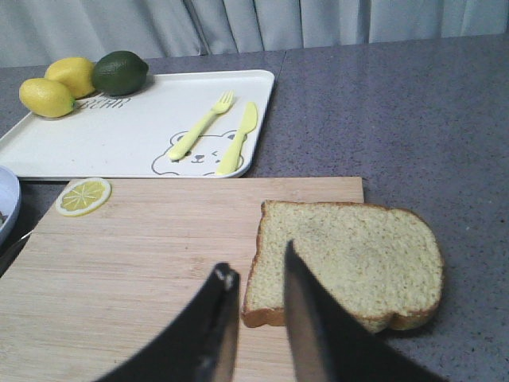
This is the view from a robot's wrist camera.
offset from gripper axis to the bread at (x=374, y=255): Right by 89 millimeters; down by 88 millimeters
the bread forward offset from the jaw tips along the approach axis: 166 millimeters
